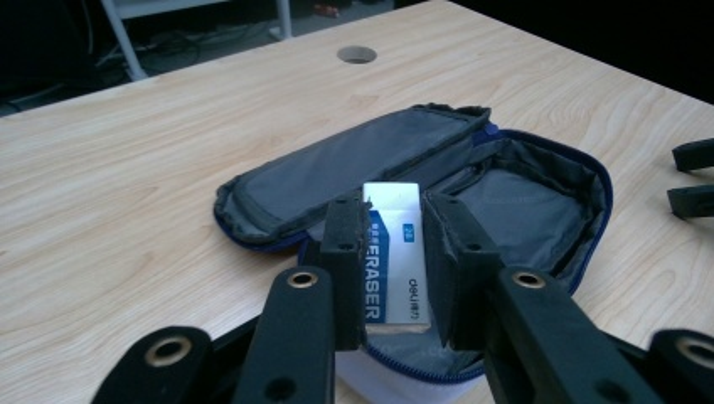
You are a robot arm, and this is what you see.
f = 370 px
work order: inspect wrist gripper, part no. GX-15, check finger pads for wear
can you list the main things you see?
an eraser, an open zip case, black gripper fingers, a table

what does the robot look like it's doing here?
it seems to be putting an eraser into an open pencil case or taking it out.

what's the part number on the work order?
GX-15

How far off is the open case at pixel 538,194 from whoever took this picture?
about 27.6 cm

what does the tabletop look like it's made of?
light wood or wood laminate

